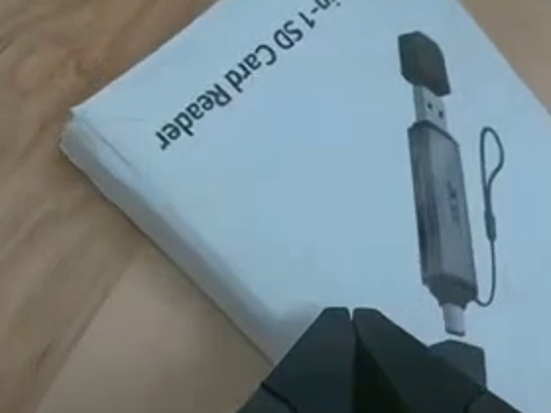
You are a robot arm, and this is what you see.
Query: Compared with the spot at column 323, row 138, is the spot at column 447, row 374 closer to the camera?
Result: Yes
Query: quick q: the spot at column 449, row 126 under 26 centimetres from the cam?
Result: Yes
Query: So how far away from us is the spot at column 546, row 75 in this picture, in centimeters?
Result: 17.0 centimetres
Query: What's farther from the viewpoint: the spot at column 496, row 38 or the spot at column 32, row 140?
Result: The spot at column 496, row 38
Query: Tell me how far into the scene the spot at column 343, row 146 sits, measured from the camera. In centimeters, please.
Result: 11.4 centimetres
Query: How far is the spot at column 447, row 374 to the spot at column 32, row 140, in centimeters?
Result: 7.3 centimetres
